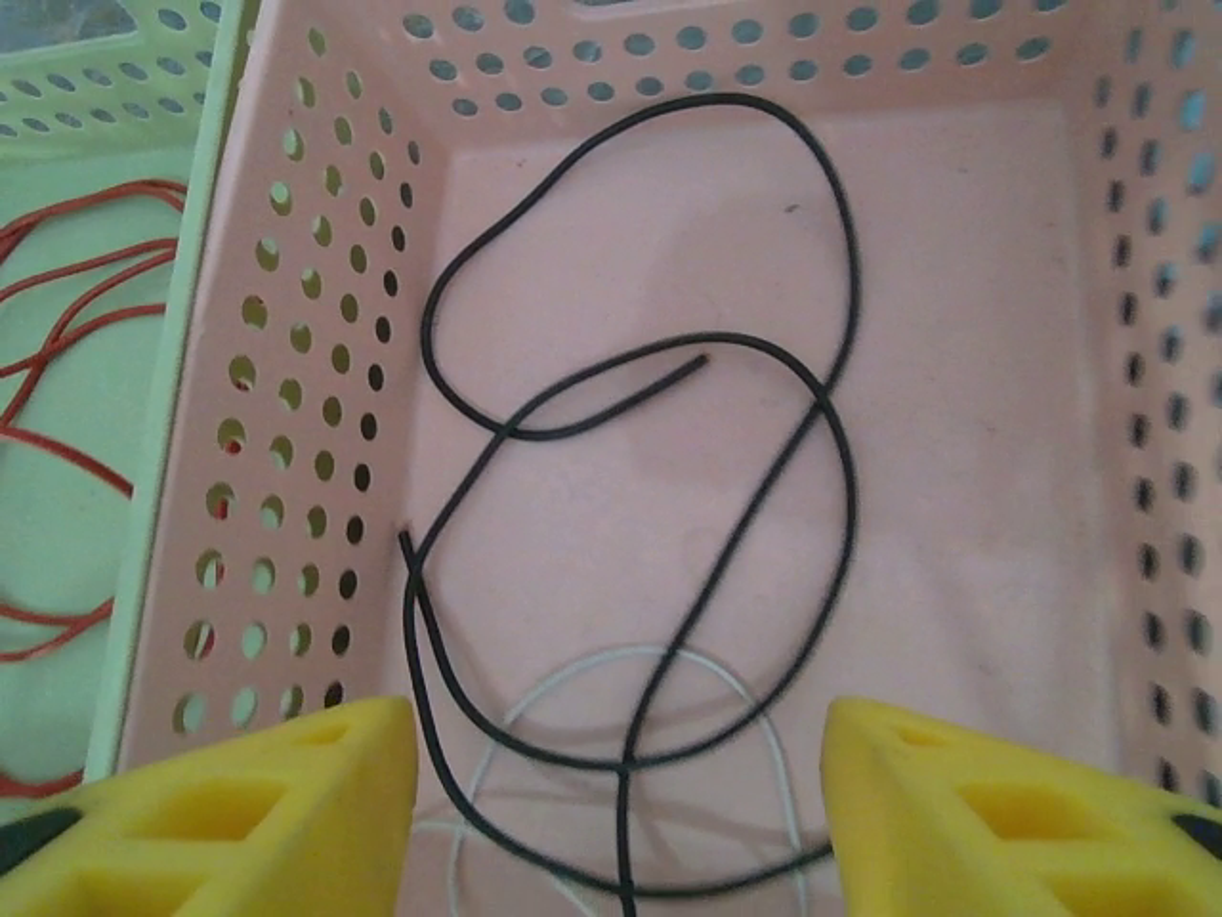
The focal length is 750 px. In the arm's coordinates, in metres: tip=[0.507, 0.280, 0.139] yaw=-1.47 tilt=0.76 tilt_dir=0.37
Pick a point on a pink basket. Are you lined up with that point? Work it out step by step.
Pink basket: at (1127, 383)
Going straight down, the gripper lands at: (720, 694)
Gap right in the image ≈ 0.101 m
Gap up in the image ≈ 0.071 m
Image right, in the arm's axes = (cos(yaw), sin(yaw)) = (cos(-1.47), sin(-1.47)) = (0.101, -0.995)
Image up, in the arm's axes = (-sin(yaw), cos(yaw)) = (0.995, 0.101)
Move = gap right · image right + gap up · image up = 0.101 · (0.101, -0.995) + 0.071 · (0.995, 0.101) = (0.081, -0.093) m
Target = tip + move = (0.507, 0.280) + (0.081, -0.093) = (0.588, 0.187) m
Distance to move = √(0.081² + (-0.093)²) = 0.123 m
Lined up (within 0.02 m)? 0.123 ≥ 0.02, so no
